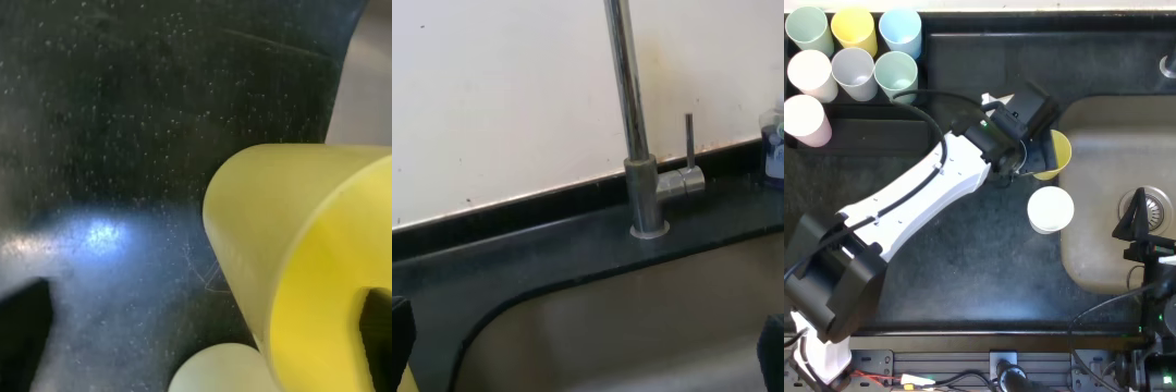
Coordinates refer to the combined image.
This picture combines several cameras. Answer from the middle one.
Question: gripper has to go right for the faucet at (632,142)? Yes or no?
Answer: Yes.

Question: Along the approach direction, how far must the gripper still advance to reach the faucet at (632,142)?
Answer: The faucet at (632,142) is 32.4 centimetres ahead.

